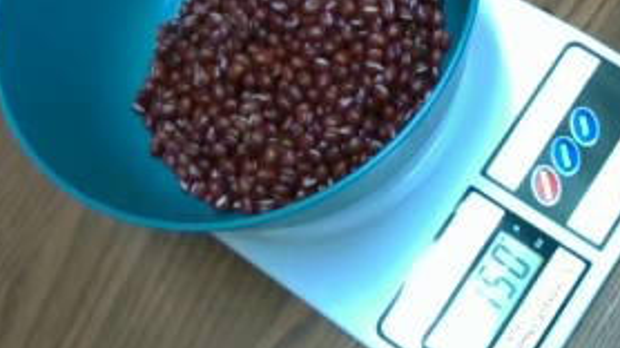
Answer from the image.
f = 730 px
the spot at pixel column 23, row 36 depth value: 11 inches
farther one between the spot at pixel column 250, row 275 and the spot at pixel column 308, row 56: the spot at pixel column 250, row 275
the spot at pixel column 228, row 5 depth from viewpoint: 12 inches
